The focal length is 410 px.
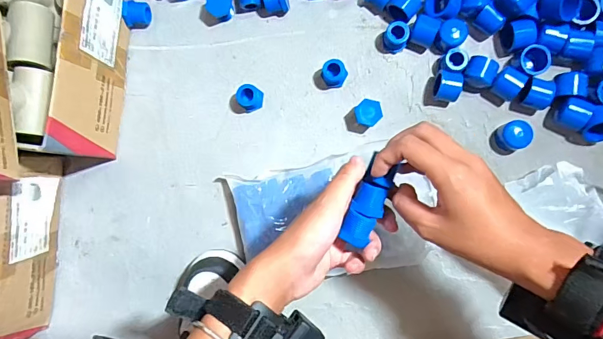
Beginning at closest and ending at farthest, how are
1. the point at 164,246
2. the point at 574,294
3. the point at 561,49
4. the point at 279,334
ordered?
the point at 574,294
the point at 279,334
the point at 561,49
the point at 164,246

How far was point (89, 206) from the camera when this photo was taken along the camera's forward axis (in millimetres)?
508

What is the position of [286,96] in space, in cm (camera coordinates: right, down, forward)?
(-1.7, -8.7, 48.5)

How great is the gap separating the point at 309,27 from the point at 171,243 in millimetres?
311

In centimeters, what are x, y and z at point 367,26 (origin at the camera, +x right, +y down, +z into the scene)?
(7.7, -16.8, 47.5)

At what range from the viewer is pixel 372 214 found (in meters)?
0.34

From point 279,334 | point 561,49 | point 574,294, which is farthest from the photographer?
point 561,49

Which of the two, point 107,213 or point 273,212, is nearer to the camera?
point 273,212

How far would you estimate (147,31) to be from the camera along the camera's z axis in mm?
506

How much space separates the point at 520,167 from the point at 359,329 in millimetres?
256

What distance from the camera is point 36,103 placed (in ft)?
1.39

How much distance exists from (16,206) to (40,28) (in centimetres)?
19.2

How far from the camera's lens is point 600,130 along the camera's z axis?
16.53 inches

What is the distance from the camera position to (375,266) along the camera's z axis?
1.427ft

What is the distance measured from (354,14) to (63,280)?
1.599 feet

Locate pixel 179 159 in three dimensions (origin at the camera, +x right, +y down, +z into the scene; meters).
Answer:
(-0.150, -0.013, 0.498)

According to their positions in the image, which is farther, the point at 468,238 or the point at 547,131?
the point at 547,131

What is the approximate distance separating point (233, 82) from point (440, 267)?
0.33 meters

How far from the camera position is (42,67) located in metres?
0.43

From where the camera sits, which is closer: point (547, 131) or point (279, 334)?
point (279, 334)

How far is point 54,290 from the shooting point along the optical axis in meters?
0.51

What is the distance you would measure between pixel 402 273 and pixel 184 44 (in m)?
0.38

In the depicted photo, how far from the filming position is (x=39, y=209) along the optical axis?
469 mm
